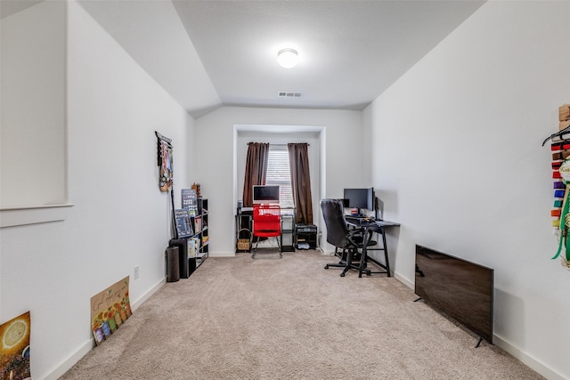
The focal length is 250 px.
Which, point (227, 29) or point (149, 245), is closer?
point (227, 29)

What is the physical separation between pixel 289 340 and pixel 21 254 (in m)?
1.79

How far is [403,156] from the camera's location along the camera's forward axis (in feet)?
10.8

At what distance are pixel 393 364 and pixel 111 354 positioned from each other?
6.48 ft

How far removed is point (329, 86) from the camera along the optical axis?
3.67 meters

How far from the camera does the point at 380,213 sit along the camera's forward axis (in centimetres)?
391

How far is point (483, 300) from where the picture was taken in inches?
72.6

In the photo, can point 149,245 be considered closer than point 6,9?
No

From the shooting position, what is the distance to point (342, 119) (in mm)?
4746

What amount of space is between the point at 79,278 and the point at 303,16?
2702 mm

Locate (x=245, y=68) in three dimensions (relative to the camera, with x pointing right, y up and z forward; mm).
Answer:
(-501, 1531, 3152)

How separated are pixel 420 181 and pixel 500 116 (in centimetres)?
112

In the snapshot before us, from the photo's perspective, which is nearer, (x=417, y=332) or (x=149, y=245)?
(x=417, y=332)

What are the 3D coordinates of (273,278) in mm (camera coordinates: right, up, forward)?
(-151, -1206, 3379)

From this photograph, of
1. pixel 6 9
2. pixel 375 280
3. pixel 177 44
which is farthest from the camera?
pixel 375 280

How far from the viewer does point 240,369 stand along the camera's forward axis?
164 cm

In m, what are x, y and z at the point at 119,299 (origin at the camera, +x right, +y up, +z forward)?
(-1.45, -0.96, 2.19)

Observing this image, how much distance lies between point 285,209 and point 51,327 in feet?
13.7

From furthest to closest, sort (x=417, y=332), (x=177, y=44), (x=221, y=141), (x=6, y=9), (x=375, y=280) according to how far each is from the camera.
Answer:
(x=221, y=141), (x=375, y=280), (x=177, y=44), (x=417, y=332), (x=6, y=9)

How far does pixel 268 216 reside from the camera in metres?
4.48

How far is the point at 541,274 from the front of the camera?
161 centimetres

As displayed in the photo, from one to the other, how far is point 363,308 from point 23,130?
307 cm

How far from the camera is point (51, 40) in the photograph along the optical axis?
162 cm
